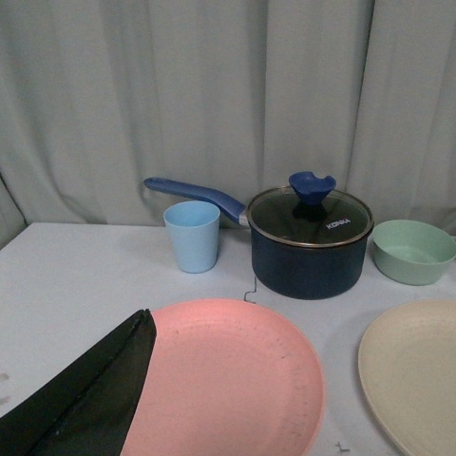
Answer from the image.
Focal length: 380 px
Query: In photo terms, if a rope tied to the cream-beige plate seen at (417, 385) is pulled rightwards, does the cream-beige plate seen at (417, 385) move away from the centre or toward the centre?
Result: Away from the centre.
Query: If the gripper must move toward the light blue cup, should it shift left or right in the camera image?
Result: Left.
